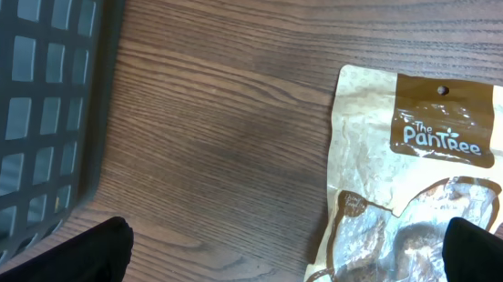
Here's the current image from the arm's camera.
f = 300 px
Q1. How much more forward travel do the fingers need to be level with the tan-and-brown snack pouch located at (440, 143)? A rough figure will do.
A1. 11 centimeters.

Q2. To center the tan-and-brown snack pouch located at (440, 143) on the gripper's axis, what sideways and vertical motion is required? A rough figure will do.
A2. 11 centimeters right; 3 centimeters down.

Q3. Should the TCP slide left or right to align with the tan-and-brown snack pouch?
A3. Right.

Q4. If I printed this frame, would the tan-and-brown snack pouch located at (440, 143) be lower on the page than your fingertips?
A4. No.

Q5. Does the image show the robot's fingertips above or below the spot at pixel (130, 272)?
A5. Above.

